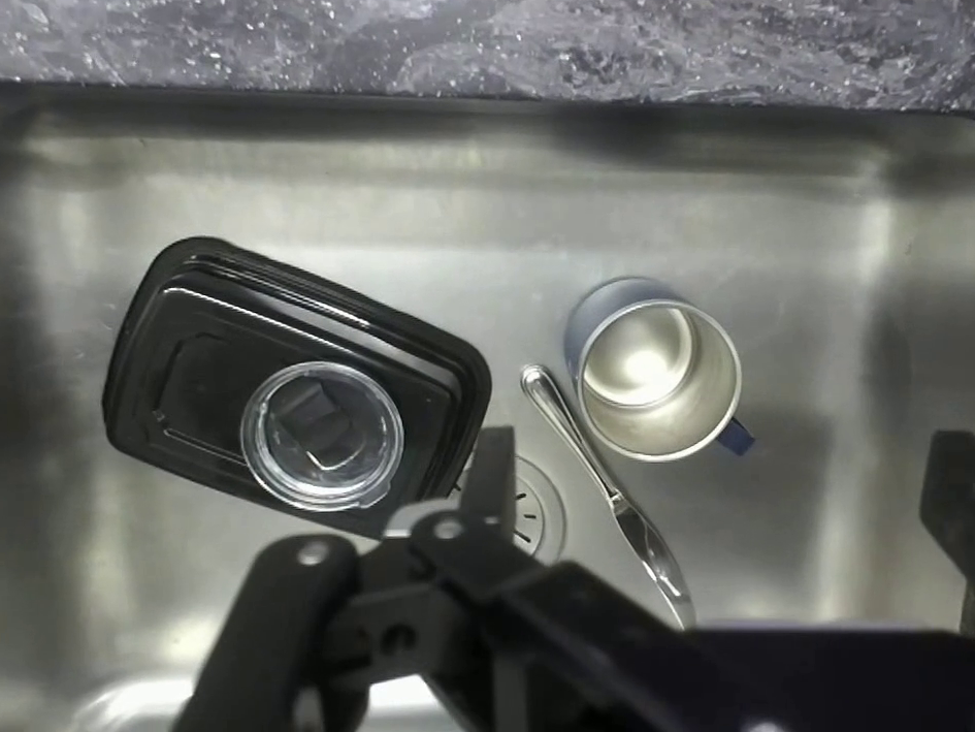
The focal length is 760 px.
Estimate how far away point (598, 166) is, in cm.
46.9
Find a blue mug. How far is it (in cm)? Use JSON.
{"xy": [662, 385], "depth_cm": 49.3}
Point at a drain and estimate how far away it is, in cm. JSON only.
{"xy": [541, 510], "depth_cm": 51.6}
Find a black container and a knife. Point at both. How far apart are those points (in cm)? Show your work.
Black container: at (204, 372), depth ≈ 42.6 cm
Knife: at (595, 474), depth ≈ 50.8 cm
Gap in the image plane ≈ 23.2 cm
Depth gap = 50.8 − 42.6 = 8.2 cm
Total distance = √(gap in the image plane² + depth gap²) = √(23.2² + 8.2²) = 24.6 cm
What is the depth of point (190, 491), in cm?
49.1
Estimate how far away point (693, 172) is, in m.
0.475
